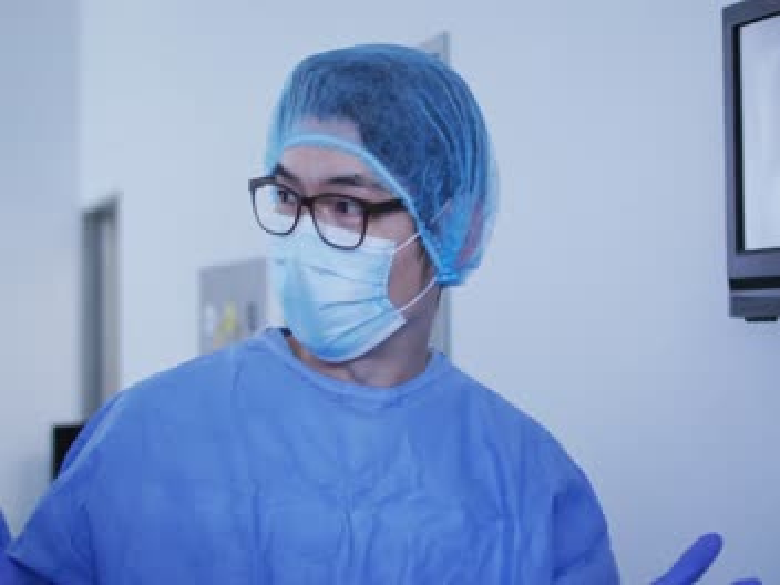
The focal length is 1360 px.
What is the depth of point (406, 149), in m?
1.07
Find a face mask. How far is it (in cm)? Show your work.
Position in the image: (337, 293)
Opposite edges: (273, 240), (388, 335)
Apparent span = √((388 − 273)² + (335 − 240)²) = 149 px
Actual span ≈ 11.9 cm
Distance = focal length × actual span / apparent span = 1360 × 11.9 / 149 = 108.6 cm
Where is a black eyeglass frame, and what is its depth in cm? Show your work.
Position in the image: (322, 198)
Opposite edges: (253, 202), (404, 207)
Apparent span = √((404 − 253)² + (207 − 202)²) = 151 px
Actual span ≈ 11.9 cm
Distance = focal length × actual span / apparent span = 1360 × 11.9 / 151 = 107.2 cm
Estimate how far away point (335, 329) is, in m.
1.08
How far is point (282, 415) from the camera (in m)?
1.05
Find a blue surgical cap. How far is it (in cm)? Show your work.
Position in the image: (402, 140)
Opposite edges: (311, 56), (490, 224)
Apparent span = √((490 − 311)² + (224 − 56)²) = 245 px
Actual span ≈ 19.8 cm
Distance = focal length × actual span / apparent span = 1360 × 19.8 / 245 = 109.9 cm
